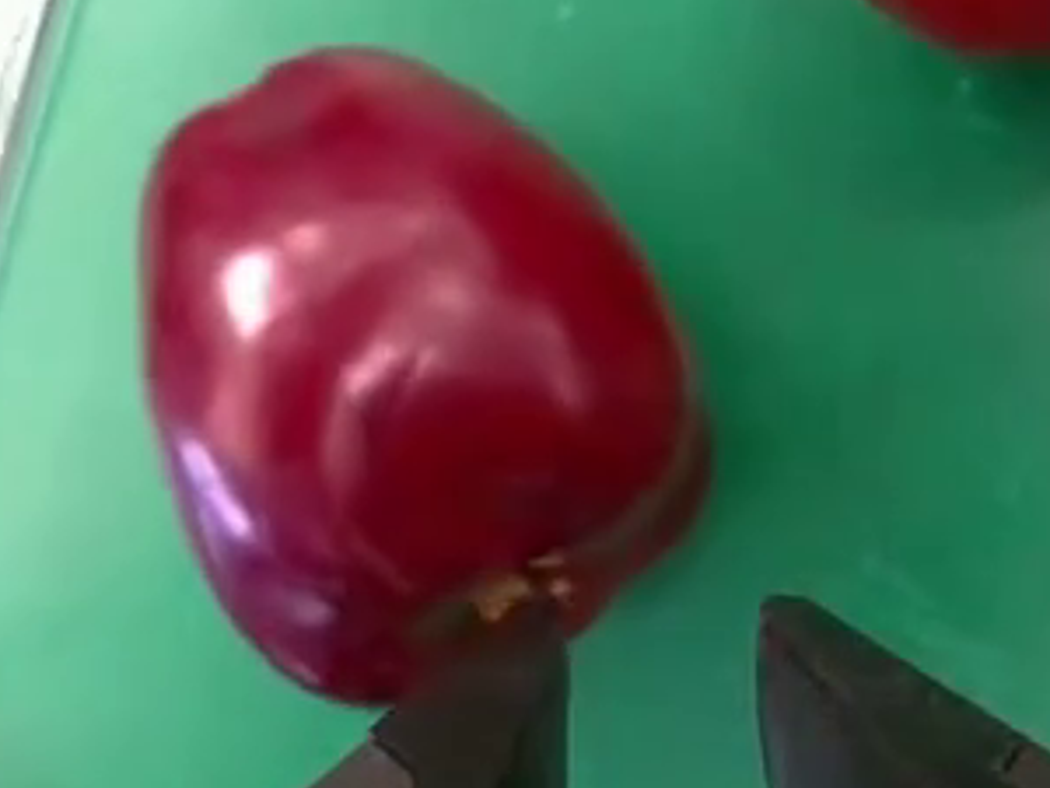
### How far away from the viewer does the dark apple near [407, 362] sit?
About 0.121 m from the camera.

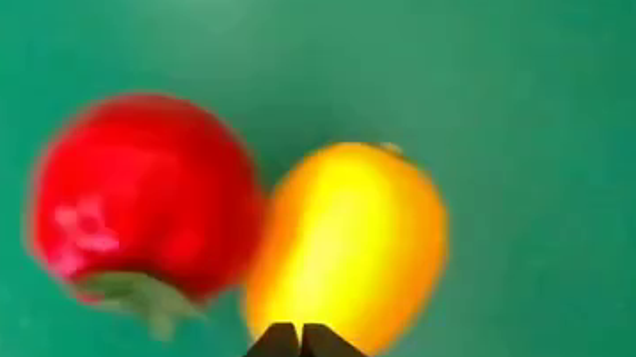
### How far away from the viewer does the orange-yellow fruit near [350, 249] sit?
About 0.165 m from the camera.

